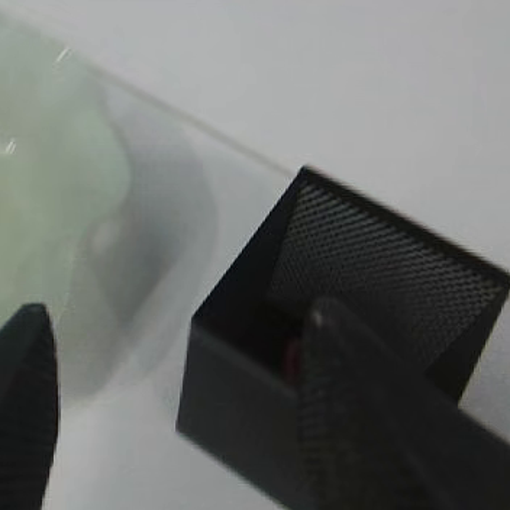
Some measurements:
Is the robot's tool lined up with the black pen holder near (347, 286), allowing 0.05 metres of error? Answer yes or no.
No.
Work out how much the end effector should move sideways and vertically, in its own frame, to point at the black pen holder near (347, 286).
Right: 0.066 metres / down: 0.076 metres.
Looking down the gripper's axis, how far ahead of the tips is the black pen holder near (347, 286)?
0.124 metres.
